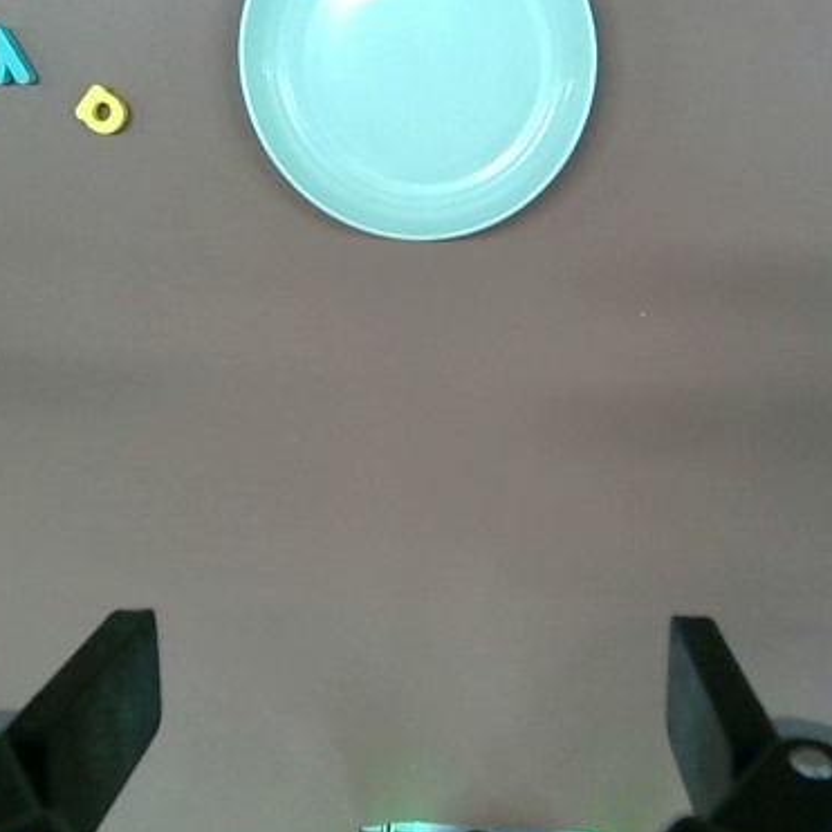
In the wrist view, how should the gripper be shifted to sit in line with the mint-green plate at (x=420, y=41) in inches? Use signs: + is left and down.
[+0.8, -7.1]
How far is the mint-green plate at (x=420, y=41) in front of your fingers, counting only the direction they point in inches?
14.1
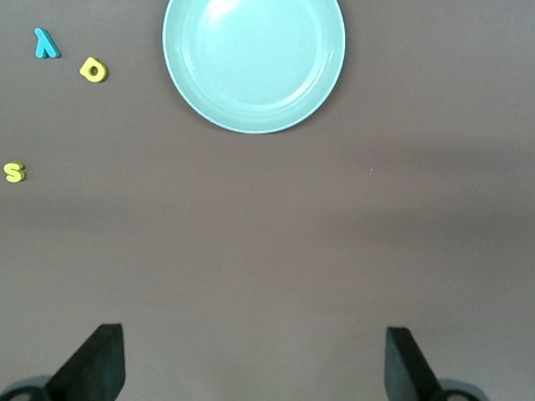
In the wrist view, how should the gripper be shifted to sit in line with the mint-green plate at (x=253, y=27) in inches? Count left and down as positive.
[+1.0, -7.3]
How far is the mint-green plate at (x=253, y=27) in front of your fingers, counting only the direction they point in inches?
14.1
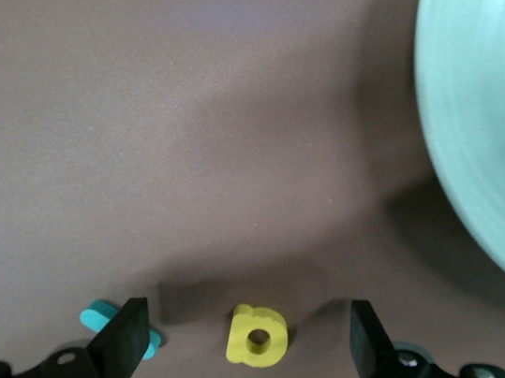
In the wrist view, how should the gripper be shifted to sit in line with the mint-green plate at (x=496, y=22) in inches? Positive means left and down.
[-3.5, -4.7]
